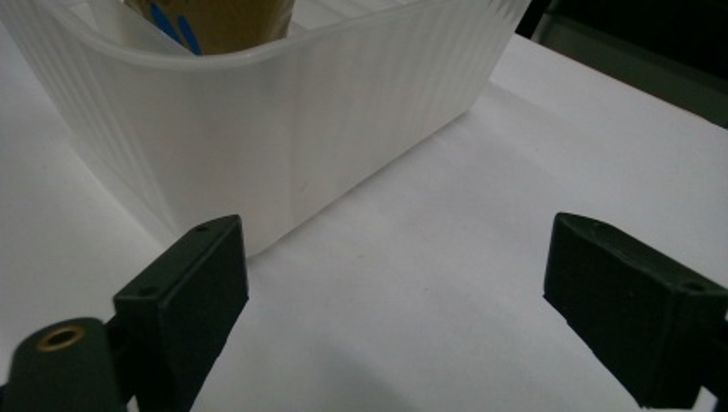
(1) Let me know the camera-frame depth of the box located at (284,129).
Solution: 5.3 inches
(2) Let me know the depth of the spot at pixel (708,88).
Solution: 51.9 inches
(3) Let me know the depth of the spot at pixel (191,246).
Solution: 3.0 inches
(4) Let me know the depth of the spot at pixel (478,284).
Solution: 8.0 inches
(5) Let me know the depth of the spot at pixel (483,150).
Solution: 11.4 inches
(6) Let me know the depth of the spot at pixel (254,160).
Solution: 5.2 inches
